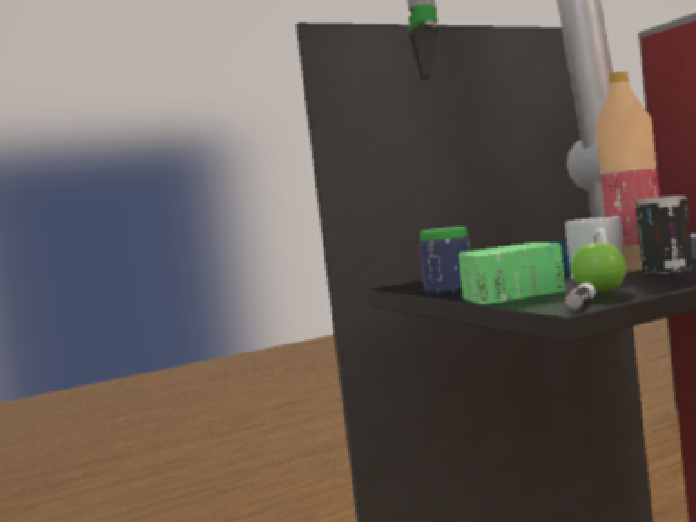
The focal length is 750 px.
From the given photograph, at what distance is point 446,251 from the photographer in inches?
44.34

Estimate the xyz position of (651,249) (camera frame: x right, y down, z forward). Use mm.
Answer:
(437, -17, 1028)

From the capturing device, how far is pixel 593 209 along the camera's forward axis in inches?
53.89

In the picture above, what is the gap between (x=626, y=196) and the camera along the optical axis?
110.3 cm

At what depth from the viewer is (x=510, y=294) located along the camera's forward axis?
0.987 meters

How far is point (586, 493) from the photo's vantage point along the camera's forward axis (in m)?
1.710

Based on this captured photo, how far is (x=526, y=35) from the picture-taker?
1620mm

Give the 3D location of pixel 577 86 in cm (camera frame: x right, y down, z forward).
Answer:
(42.8, -32.8, 134.4)

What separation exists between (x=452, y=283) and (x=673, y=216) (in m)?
0.339

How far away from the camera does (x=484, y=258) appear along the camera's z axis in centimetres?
97.7

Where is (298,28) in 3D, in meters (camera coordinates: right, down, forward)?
(-0.089, -0.442, 1.439)

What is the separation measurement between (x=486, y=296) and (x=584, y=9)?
25.63 inches

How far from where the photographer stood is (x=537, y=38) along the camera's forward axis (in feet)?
5.351

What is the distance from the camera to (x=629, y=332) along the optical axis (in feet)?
5.742
